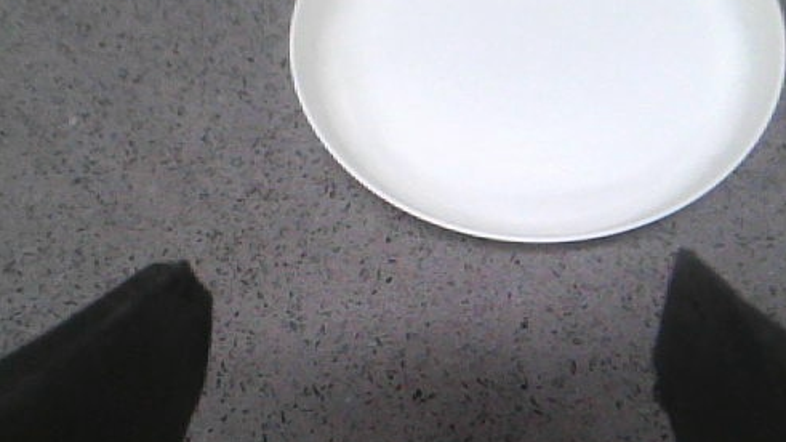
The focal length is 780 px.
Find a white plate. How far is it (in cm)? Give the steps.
Position in the image: (538, 44)
Endpoints: (292, 48), (783, 48)
Size in pixels = 783 − 292 = 491 px
True size ≈ 18.3 cm
Depth = focal length × true size ÷ size in pixels = 780 × 18.3 ÷ 491 = 29.1 cm
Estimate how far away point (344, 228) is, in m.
0.283
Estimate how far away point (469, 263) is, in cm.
27.2
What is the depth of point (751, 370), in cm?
8.9
